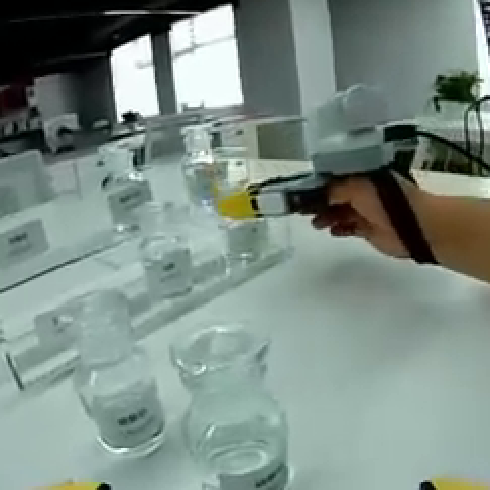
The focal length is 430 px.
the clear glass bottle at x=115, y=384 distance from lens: 20.9cm
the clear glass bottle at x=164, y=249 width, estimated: 4.8cm
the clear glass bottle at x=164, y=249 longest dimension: 8.8cm
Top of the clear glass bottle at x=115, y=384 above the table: 9.0cm
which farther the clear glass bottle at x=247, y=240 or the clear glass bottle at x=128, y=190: the clear glass bottle at x=247, y=240
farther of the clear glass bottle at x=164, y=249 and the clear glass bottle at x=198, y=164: the clear glass bottle at x=198, y=164
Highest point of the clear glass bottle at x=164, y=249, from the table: 8.7cm
